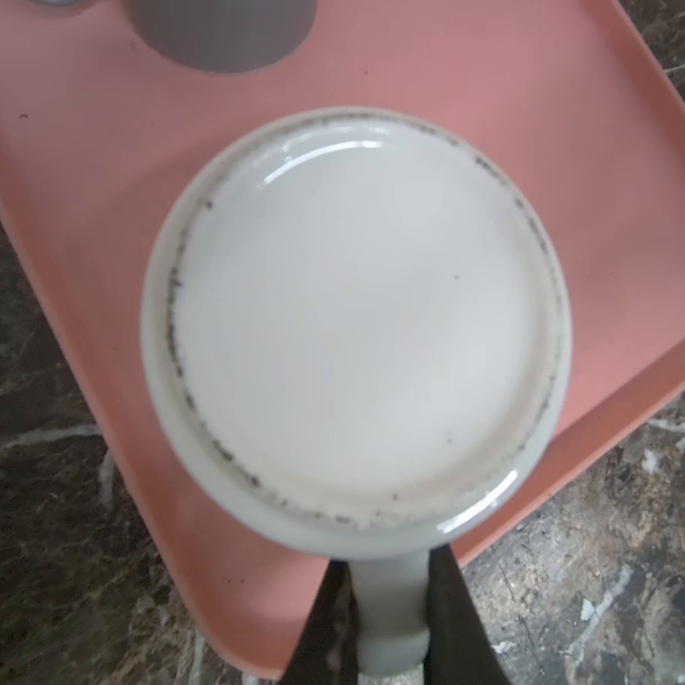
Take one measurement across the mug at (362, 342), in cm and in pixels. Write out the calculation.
Actual size: about 7.7 cm
Edge pixels: (207, 165), (503, 502)
Apparent size = sqrt((503 - 207)^2 + (502 - 165)^2) = 449 px
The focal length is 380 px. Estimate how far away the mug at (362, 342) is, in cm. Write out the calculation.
Depth = focal length * actual size / apparent size = 380 * 7.7 / 449 = 6.5 cm
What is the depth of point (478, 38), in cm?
18.2
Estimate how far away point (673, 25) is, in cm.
20.6
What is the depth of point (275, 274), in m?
0.068
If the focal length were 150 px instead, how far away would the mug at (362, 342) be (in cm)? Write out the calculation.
Depth = focal length * actual size / apparent size = 150 * 7.7 / 449 = 2.6 cm
